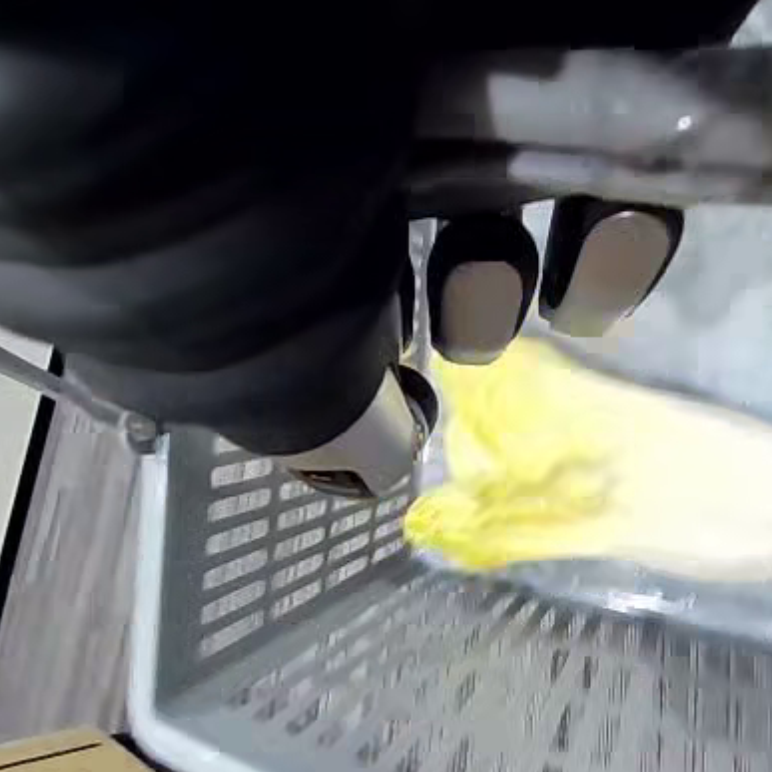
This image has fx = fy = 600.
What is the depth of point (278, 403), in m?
0.074
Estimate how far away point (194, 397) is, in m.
0.071
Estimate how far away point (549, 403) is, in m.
0.318
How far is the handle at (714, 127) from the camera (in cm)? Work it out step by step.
Actual size ~ 1.6 cm
Edge pixels: (709, 49), (719, 202)
Size in the image = sqrt((719 - 709)**2 + (202 - 49)**2) = 153 px
Depth = focal length * actual size / size in the image = 600 * 1.6 / 153 = 6.3 cm
